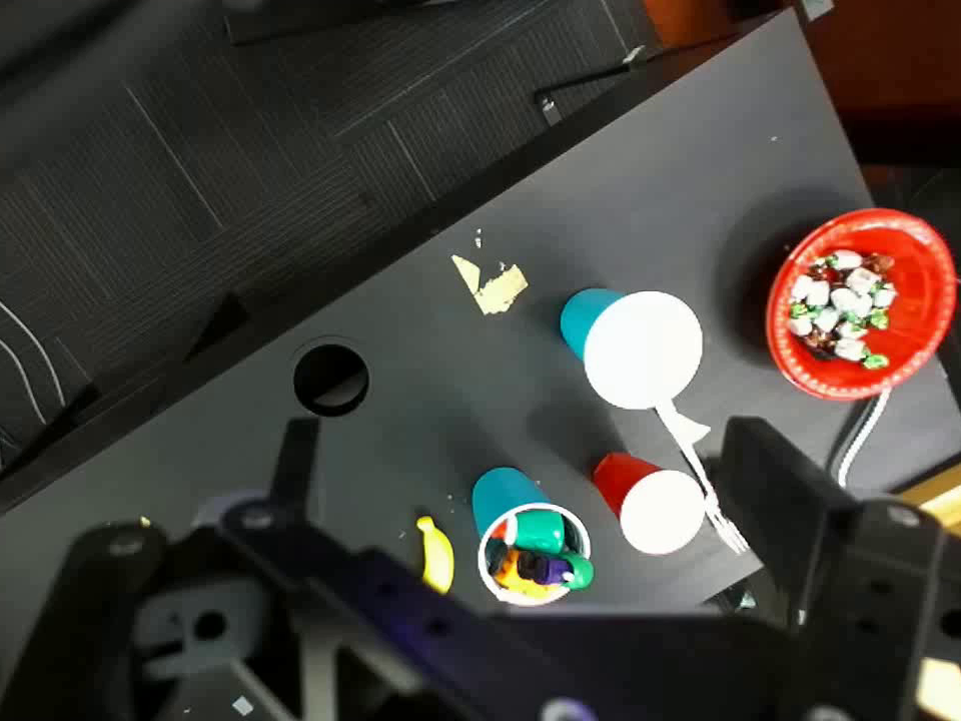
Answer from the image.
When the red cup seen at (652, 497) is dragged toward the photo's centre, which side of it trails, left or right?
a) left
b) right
b) right
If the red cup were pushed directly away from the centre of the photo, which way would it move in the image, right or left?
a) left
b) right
b) right
